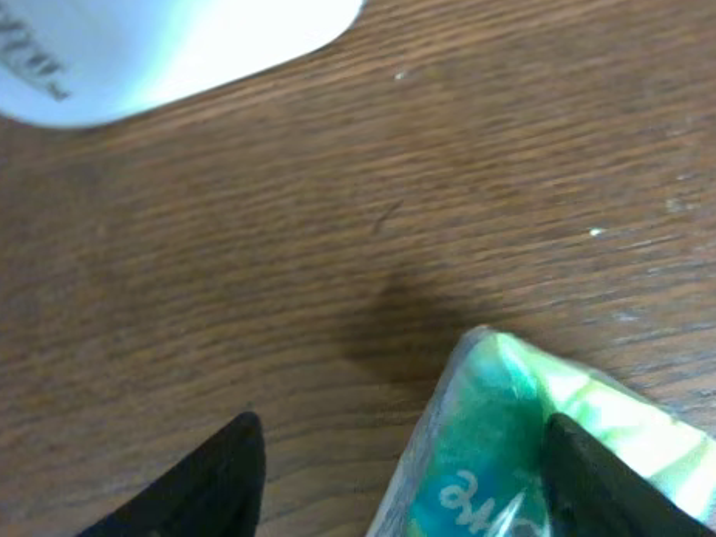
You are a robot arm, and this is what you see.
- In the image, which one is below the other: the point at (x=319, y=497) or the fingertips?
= the point at (x=319, y=497)
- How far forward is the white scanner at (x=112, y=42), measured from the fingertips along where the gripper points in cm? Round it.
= 4
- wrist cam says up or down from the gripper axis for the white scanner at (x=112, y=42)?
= up
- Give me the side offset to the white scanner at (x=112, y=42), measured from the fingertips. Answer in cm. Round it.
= 6 left
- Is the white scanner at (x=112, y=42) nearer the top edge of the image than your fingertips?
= yes
